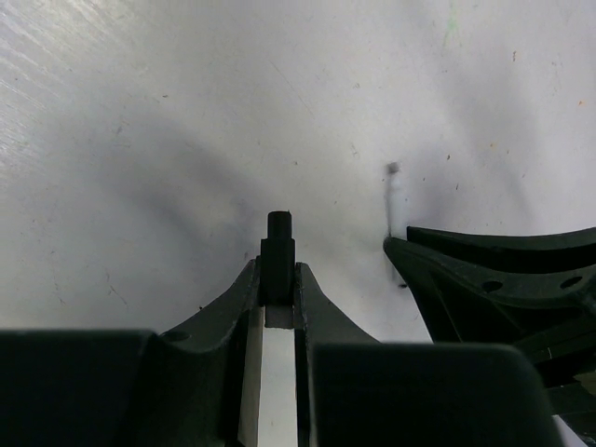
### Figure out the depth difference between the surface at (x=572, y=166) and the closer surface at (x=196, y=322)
23.2 centimetres.

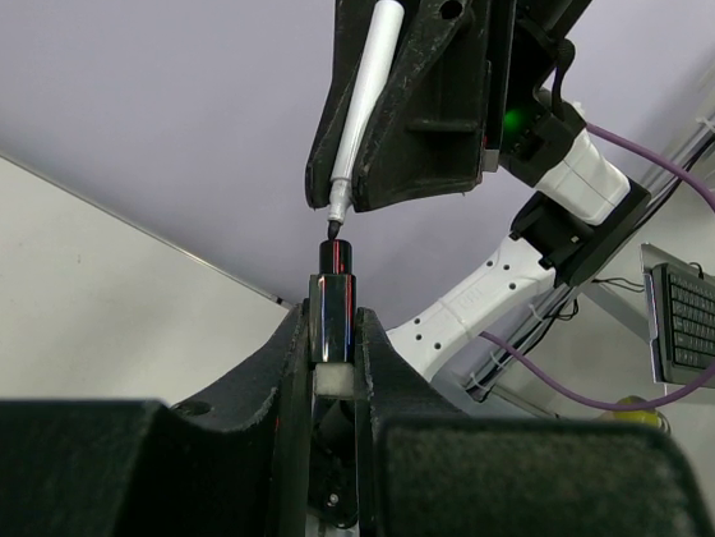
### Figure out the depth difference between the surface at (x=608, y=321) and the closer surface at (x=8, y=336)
37.7 centimetres.

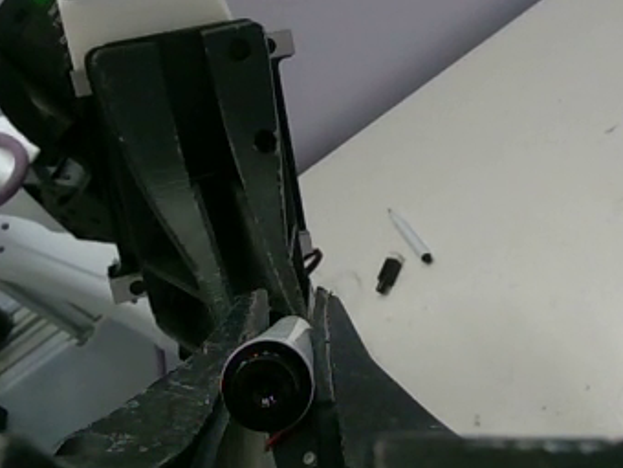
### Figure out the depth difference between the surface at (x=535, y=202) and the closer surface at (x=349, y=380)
52.7 centimetres.

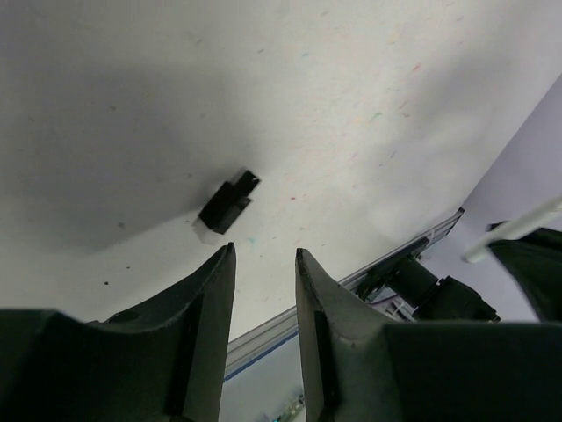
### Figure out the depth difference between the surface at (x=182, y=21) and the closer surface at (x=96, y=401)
6.1 centimetres.

